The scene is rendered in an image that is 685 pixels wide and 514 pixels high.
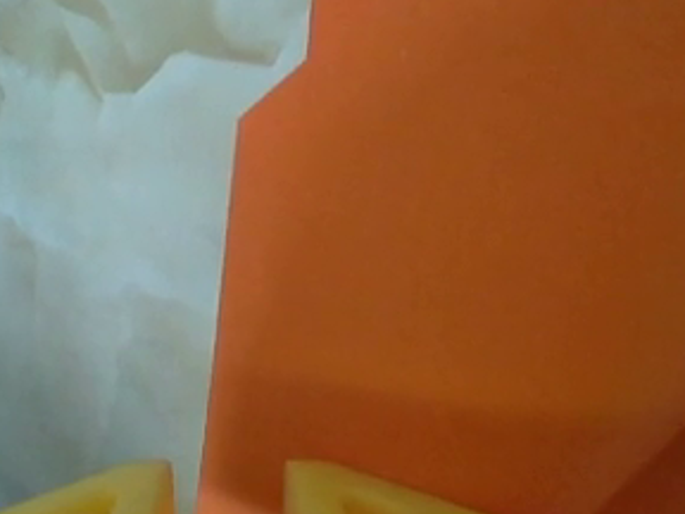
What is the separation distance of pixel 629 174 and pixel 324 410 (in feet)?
0.136

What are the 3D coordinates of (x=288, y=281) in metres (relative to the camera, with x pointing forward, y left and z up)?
(0.106, 0.006, -0.003)

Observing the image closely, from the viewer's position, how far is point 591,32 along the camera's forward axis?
82 mm

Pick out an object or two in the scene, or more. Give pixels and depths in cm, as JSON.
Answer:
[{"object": "paper plane", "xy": [607, 44], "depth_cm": 8.2}]

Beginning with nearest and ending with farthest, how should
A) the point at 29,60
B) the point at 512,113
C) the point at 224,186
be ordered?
the point at 512,113
the point at 224,186
the point at 29,60

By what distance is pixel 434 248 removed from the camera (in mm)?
95

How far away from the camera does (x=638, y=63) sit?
8.1 cm

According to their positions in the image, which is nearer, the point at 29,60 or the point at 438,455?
the point at 438,455

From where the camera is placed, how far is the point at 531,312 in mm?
91

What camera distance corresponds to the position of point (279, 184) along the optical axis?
108 millimetres

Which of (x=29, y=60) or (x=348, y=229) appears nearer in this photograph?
(x=348, y=229)

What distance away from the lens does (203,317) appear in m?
0.128

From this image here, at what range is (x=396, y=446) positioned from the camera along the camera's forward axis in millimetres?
101

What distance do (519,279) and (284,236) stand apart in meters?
0.028

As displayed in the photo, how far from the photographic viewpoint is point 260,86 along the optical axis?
0.110 metres

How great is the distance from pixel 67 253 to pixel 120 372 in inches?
0.80

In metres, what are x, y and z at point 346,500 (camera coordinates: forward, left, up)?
(0.084, 0.000, -0.021)

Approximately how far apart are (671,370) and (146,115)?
73 mm
